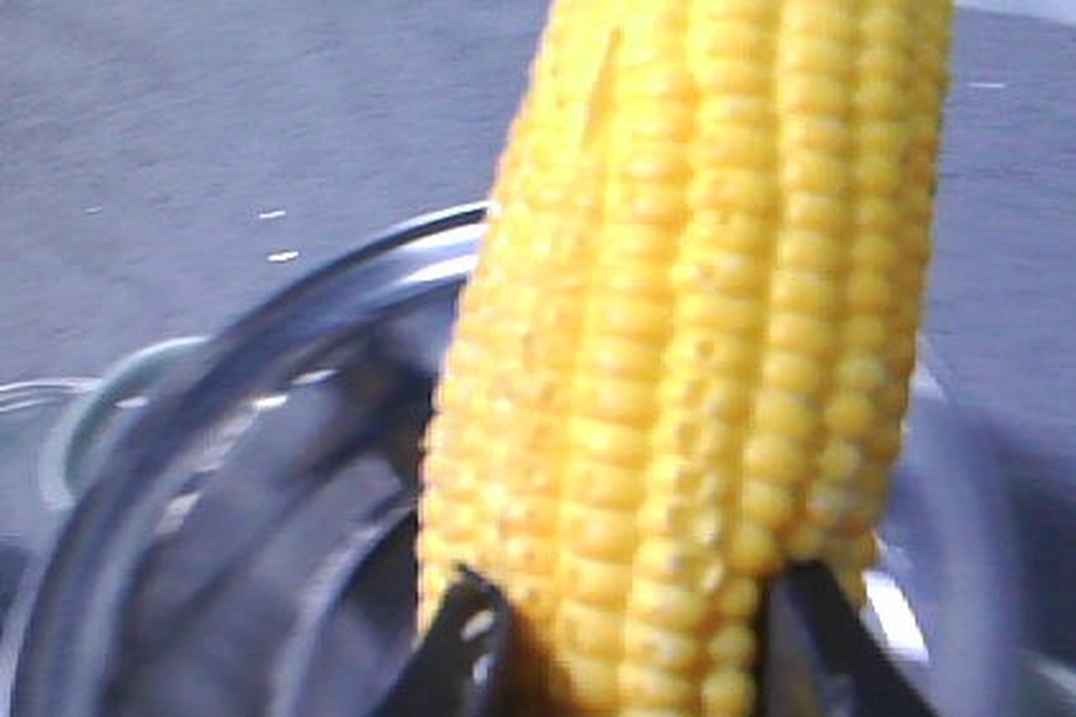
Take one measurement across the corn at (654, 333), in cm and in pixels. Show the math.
Physical size ≈ 4.1 cm
Edge pixels: (467, 287), (907, 397)
Size in the image = √((907 − 467)² + (397 − 287)²) = 454 px
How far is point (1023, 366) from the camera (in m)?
0.442
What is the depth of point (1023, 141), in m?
0.511
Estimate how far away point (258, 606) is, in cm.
36.2
